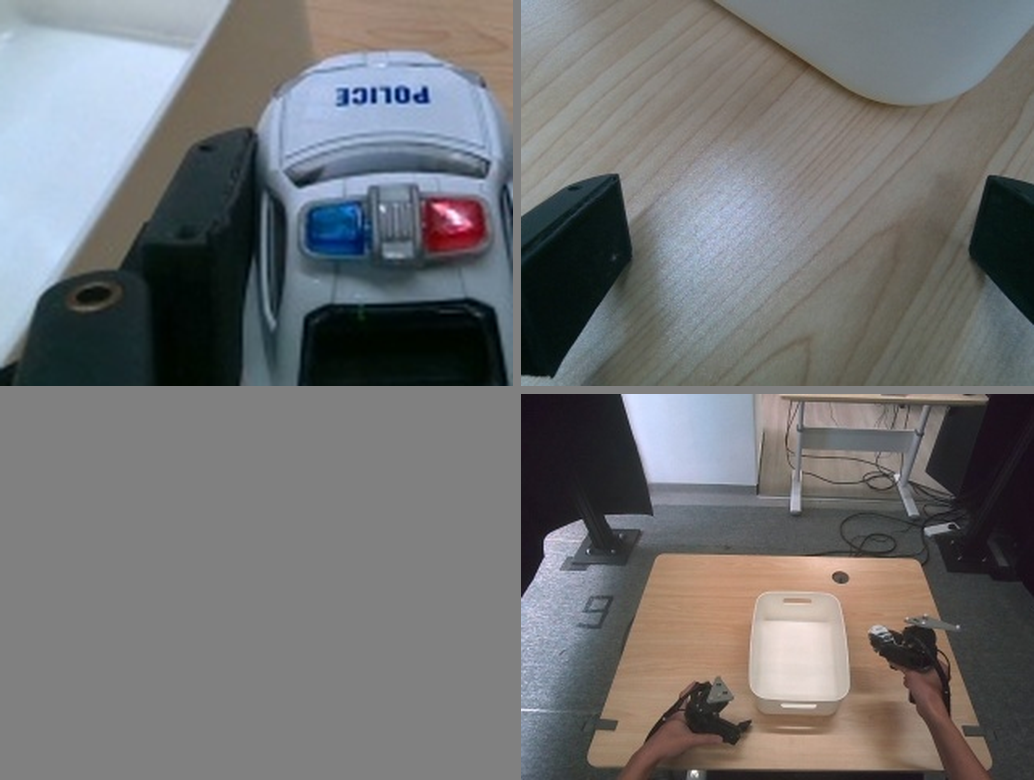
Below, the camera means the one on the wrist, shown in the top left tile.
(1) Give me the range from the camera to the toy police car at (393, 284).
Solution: The depth of the toy police car at (393, 284) is 3.2 inches.
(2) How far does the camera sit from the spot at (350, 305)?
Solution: The image puts the spot at (350, 305) at a depth of 3.2 inches.
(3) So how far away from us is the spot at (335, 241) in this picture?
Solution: The spot at (335, 241) appears at a camera distance of 3.2 inches.
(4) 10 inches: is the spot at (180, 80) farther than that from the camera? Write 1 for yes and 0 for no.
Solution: 0
